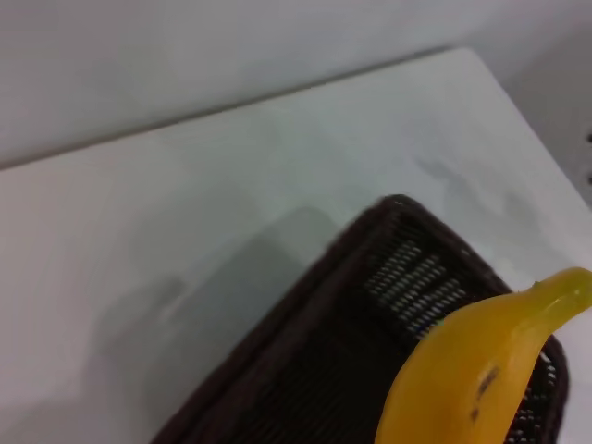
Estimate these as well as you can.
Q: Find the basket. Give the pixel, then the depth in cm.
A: (343, 334), 49.5 cm
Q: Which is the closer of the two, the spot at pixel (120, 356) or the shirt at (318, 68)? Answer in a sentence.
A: I can't see the shirt here.
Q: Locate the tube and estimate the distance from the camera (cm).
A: There isn't a tube in this view.
